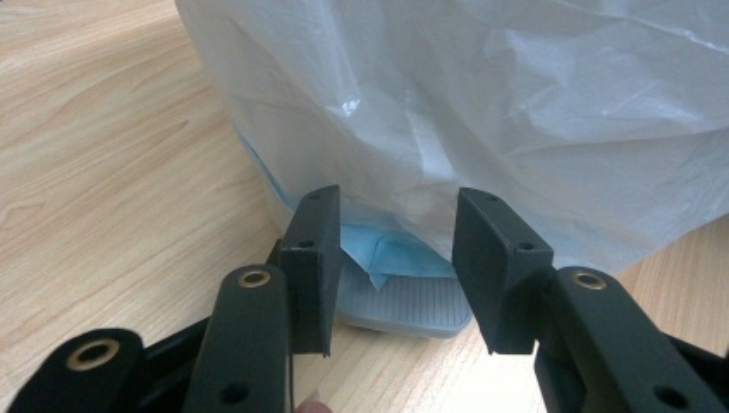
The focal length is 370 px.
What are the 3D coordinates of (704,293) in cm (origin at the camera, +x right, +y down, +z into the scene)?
(22.3, 5.7, 24.3)

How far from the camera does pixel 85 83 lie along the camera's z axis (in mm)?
252

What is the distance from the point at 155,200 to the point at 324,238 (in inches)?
6.72

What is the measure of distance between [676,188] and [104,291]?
225mm

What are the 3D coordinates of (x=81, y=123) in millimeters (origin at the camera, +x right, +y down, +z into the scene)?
(-178, -53, 232)

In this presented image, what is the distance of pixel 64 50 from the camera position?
0.266 metres

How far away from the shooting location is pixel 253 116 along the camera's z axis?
4.15 inches

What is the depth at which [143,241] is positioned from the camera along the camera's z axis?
0.196 meters

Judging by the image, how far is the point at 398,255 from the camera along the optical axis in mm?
138

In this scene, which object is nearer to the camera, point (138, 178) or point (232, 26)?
point (232, 26)

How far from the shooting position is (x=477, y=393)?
0.597 ft

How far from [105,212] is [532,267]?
21.6cm

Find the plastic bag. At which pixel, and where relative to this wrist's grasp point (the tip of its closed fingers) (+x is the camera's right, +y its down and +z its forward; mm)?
[516,104], offset (21, -28, -39)

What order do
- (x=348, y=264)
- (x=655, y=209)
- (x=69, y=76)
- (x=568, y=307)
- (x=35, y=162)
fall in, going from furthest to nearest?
(x=69, y=76) > (x=35, y=162) > (x=348, y=264) > (x=655, y=209) > (x=568, y=307)

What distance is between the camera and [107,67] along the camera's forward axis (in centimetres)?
26.4

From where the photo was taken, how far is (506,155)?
8.9 centimetres

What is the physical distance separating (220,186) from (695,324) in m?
0.302

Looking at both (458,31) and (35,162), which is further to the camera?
(35,162)
